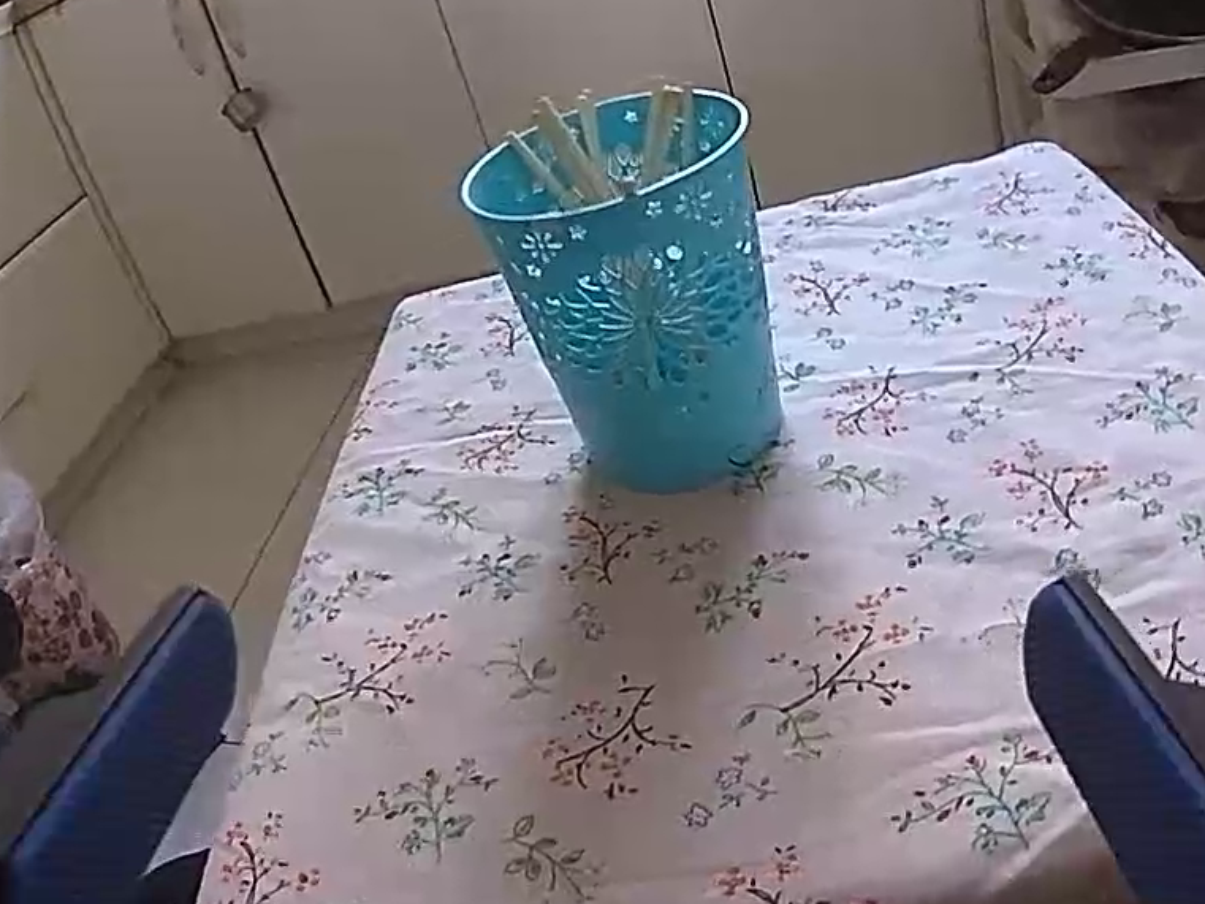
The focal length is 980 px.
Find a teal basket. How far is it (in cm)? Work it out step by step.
Pixel: (645, 311)
Edges: (531, 334), (762, 271)
Apparent span = sqrt((762 - 531)^2 + (334 - 271)^2) = 239 px
Actual span: about 10.4 cm
Distance from the camera = focal length * actual span / apparent span = 980 * 10.4 / 239 = 42.6 cm
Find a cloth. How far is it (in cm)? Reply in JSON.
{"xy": [583, 754], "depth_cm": 33.7}
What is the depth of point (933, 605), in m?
0.353
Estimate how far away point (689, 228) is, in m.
0.388
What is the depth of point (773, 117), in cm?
134.0
